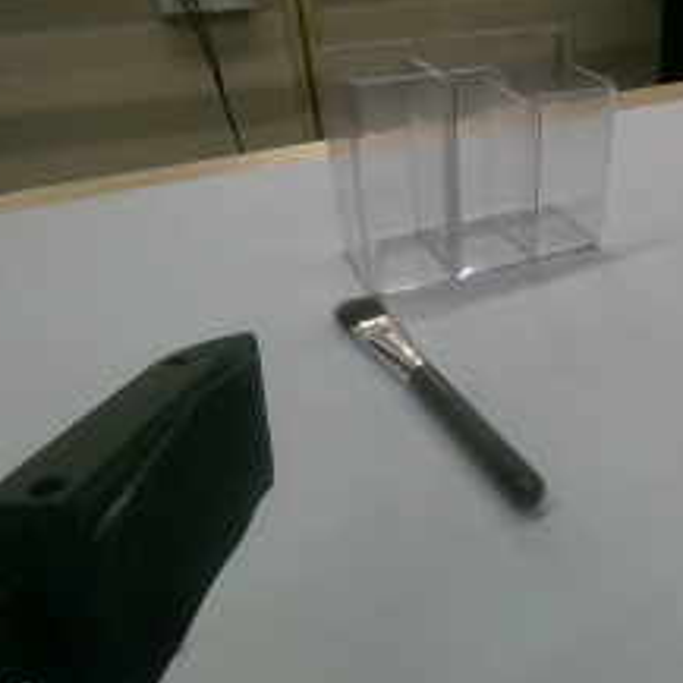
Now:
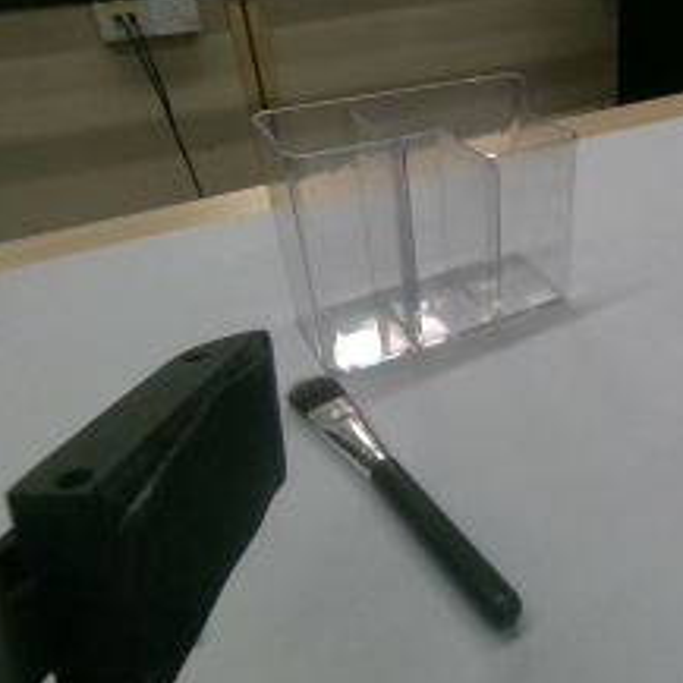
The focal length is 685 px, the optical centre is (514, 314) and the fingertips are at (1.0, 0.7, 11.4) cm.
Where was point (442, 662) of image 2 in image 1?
[469, 533]
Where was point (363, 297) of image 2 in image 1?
[408, 226]
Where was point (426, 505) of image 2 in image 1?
[461, 404]
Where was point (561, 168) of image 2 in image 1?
[601, 121]
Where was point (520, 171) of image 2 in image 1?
[562, 122]
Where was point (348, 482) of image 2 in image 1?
[388, 385]
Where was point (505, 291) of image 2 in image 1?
[541, 235]
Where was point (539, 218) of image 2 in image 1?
[577, 171]
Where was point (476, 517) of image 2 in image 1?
[506, 420]
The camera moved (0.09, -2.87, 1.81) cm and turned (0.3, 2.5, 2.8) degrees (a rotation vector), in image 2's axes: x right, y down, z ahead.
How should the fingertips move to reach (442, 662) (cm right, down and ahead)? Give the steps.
Same point in image 1: (469, 533)
Lens distortion: small
Corrected for the turn = (469, 533) rotated by (-0.3, -2.5, -2.8) degrees = (450, 540)
Shift in y = 540 − 662 = -122 px
Pixels from centre = 540 − 314 = 226 px
Depth = (focal length × move down − pixels from centre × move ahead) / shift = (685 × (-2.87) − 226 × 1.81) / (-122) = (-1965.95 − 409.06) / (-122) = -2375.01 / (-122) = 19.5 cm
Right of the camera = (x − centre x) × depth / focal length = (442 − 514) × 19.5 / 685 = -2.0 cm
Down from the camera = (y − centre y) × depth / focal length = (662 − 314) × 19.5 / 685 = 9.9 cm
From the fingertips = (right, down, depth) − fingertips = (-2.0, 9.9, 19.5) − (1.0, 0.7, 11.4) = (-3.0, 9.2, 8.1) cm
Between the fingers? no
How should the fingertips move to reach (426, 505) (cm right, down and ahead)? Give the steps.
Same point in image 1: (461, 404)
Lens distortion: small
Corrected for the turn = (461, 404) rotated by (-0.3, -2.5, -2.8) degrees = (435, 411)
Shift in y = 411 − 505 = -94 px
Pixels from centre = 411 − 314 = 97 px
Depth = (focal length × move down − pixels from centre × move ahead) / shift = (685 × (-2.87) − 97 × 1.81) / (-94) = (-1965.95 − 175.57) / (-94) = -2141.52 / (-94) = 22.8 cm
Right of the camera = (x − centre x) × depth / focal length = (426 − 514) × 22.8 / 685 = -2.9 cm
Down from the camera = (y − centre y) × depth / focal length = (505 − 314) × 22.8 / 685 = 6.4 cm
From the fingertips = (right, down, depth) − fingertips = (-2.9, 6.4, 22.8) − (1.0, 0.7, 11.4) = (-3.9, 5.7, 11.4) cm
Between the fingers? no
